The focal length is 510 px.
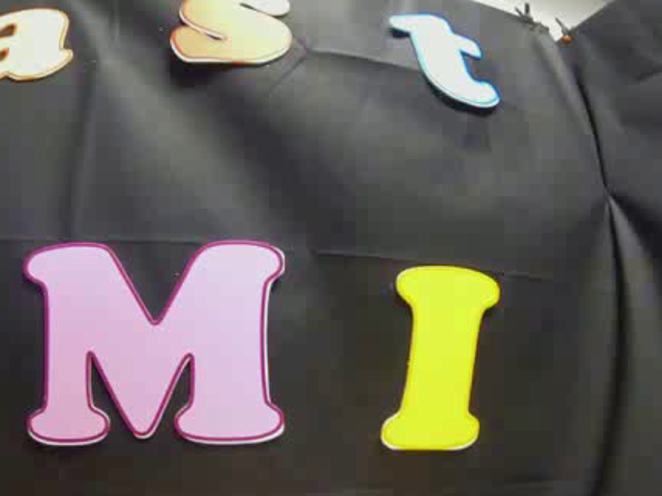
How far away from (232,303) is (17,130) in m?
0.448

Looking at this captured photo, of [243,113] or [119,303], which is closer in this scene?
[119,303]

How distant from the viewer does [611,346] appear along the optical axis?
31.61 inches

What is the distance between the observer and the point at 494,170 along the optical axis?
829 millimetres

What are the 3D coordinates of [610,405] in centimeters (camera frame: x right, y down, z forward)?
(52.9, 27.0, 77.1)

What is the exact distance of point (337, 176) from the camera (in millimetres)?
744

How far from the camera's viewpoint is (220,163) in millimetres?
710

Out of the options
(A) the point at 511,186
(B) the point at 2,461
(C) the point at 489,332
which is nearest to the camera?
(B) the point at 2,461

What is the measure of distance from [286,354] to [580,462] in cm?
57.3

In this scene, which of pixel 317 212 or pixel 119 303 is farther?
pixel 317 212

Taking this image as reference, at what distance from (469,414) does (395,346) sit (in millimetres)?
170

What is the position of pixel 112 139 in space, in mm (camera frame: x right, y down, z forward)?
(-303, -197, 673)

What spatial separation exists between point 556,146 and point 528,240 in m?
0.263

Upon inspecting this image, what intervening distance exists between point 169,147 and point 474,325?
53.2 centimetres

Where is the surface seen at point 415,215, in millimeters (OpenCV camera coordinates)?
(129, -60, 757)

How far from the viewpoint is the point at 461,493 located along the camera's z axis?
2.226 feet

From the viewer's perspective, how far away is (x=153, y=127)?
2.289 ft

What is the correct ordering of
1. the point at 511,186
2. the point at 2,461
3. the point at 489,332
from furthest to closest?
the point at 511,186 → the point at 489,332 → the point at 2,461

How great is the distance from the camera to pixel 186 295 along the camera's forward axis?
2.083 feet

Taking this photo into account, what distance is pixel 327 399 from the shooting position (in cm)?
65.7

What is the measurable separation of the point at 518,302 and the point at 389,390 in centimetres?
27.4

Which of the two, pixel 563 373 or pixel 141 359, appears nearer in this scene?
pixel 141 359

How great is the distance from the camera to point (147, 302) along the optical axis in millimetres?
620
